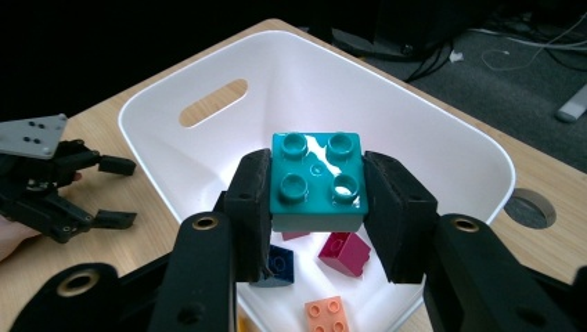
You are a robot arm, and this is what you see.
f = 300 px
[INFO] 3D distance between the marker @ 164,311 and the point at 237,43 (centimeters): marker not visible
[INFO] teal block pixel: 317,181
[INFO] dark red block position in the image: 344,253
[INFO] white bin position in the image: 443,148
